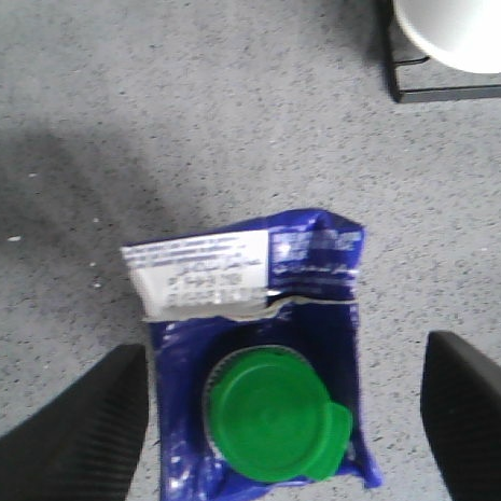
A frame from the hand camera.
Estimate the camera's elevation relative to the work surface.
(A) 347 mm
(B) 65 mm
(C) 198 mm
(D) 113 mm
A
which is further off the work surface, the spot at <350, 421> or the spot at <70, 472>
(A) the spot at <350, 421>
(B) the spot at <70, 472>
B
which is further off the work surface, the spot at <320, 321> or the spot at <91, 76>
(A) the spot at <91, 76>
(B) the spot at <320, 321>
B
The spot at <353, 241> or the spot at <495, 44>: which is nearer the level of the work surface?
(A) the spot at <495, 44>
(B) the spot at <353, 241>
A
